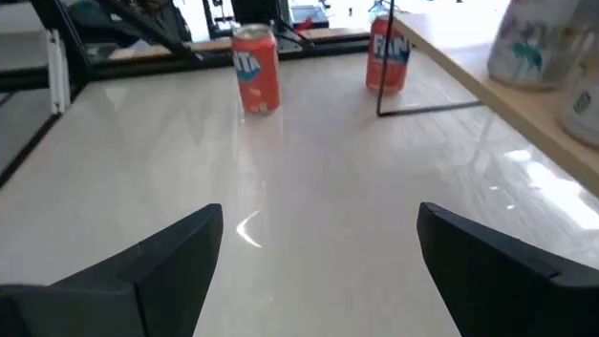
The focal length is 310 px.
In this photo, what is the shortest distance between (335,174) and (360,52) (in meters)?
0.426

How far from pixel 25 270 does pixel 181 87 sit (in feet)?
1.419

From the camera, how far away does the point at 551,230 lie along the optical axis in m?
0.330

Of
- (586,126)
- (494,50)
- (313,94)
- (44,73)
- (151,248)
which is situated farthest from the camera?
(44,73)

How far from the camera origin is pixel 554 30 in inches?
8.15

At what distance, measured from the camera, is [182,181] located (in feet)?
1.397

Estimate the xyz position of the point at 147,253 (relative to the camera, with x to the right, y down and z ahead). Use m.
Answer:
(-0.034, 0.019, 0.070)

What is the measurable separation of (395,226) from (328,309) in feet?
0.405

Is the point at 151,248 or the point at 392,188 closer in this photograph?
the point at 151,248

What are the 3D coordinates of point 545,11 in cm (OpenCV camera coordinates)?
(16.2, -10.3, 20.5)

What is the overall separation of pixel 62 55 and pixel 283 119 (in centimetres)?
52.1

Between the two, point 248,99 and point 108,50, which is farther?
point 108,50

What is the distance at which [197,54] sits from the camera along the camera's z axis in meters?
0.712

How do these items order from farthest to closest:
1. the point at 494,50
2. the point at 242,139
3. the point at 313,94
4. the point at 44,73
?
the point at 44,73 > the point at 313,94 > the point at 242,139 > the point at 494,50

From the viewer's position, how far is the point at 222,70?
0.707m

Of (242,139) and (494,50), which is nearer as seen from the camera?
(494,50)

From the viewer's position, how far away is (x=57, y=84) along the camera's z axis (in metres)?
0.634

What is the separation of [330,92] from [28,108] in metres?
0.610

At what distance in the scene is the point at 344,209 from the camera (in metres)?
0.375

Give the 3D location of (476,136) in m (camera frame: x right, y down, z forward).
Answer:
(0.259, -0.046, 0.456)

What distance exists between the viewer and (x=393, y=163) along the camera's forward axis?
430 millimetres

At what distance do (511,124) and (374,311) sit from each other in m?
0.188

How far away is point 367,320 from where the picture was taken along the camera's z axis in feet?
0.887
